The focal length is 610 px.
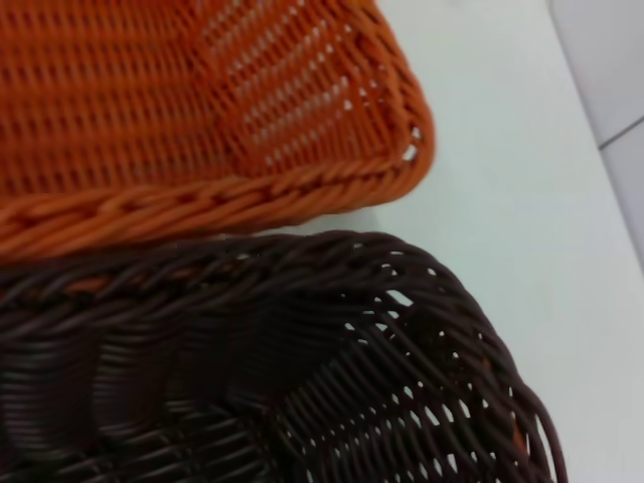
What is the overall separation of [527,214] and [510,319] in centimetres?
7.2

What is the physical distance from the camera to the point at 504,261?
33.9cm

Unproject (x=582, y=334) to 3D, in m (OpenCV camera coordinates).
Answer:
(0.144, 0.052, 0.348)

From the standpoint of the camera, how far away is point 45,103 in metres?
0.238

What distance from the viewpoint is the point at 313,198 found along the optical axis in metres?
0.179

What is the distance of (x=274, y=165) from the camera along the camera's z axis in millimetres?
255

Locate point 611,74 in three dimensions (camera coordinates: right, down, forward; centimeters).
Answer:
(19.6, -11.7, 42.7)

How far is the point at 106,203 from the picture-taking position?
14.8 centimetres

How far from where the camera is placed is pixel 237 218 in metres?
0.167

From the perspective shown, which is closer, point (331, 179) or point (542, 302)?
point (331, 179)

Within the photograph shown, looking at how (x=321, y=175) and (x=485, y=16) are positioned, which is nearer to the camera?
(x=321, y=175)

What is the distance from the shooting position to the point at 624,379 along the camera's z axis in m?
0.352

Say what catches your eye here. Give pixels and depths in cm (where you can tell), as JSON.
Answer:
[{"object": "orange basket", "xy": [211, 200], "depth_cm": 16.5}, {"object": "brown basket", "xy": [301, 263]}]

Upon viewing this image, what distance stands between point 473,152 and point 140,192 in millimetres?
249

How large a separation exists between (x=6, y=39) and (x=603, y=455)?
340mm

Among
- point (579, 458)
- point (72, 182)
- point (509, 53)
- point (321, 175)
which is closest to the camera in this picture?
point (321, 175)

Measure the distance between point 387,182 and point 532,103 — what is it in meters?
0.252

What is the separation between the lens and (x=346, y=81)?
0.232 m
